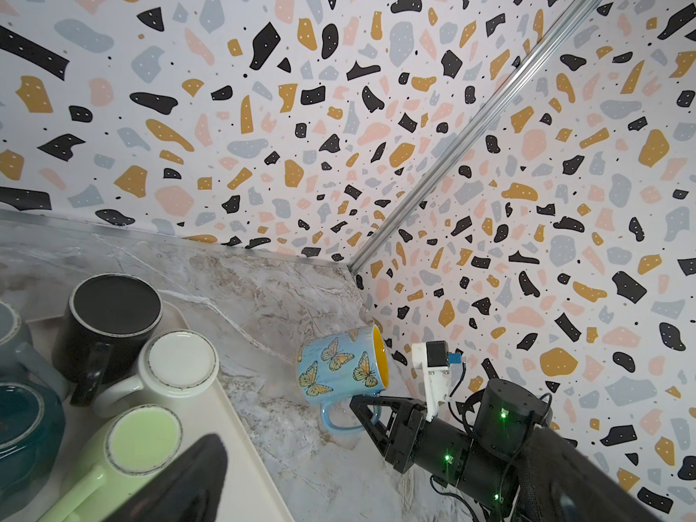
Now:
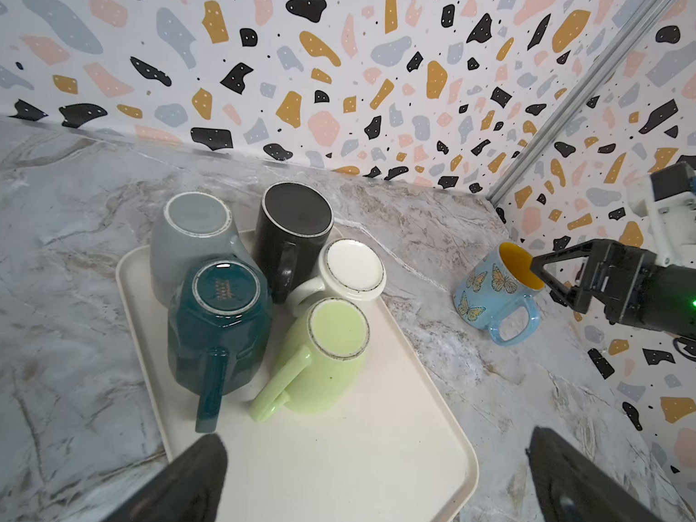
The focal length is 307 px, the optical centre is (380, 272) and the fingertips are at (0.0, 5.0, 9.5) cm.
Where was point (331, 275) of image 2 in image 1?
[151, 374]
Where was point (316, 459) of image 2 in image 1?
out of view
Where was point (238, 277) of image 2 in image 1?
[13, 403]
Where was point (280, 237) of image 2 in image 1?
[89, 337]
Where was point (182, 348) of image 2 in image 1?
out of view
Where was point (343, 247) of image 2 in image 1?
[171, 341]
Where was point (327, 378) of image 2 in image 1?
[124, 494]
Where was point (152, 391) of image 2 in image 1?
out of view
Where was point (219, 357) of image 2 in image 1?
out of view
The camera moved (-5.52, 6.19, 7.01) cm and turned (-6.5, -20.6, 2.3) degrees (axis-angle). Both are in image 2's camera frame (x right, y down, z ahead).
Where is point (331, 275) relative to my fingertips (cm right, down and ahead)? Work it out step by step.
Match in image 1: (151, 374)
Lens distortion: small, but non-square pixels can throw off triangulation
Estimated depth ≈ 32.2 cm
Right of the camera = (x - centre x) × depth / focal length = (331 - 380) × 32.2 / 307 = -5.1 cm
Down from the camera = (y - centre y) × depth / focal length = (275 - 272) × 32.2 / 307 = 0.3 cm
Offset = (right, down, depth) - fingertips = (-5.1, 0.3, 32.2) - (0.0, 5.0, 9.5) = (-5.1, -4.7, 22.7) cm
If I closed now, would that point be between the fingertips? no
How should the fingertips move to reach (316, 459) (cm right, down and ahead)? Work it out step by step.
Match in image 1: out of view, so can't triangulate
Estimated depth ≈ 29.3 cm
Right of the camera ≈ -6.1 cm
Down from the camera ≈ 16.6 cm
Offset = (right, down, depth) - fingertips = (-6.1, 16.6, 29.3) - (0.0, 5.0, 9.5) = (-6.1, 11.6, 19.8) cm
If I closed now, would that point be between the fingertips? no
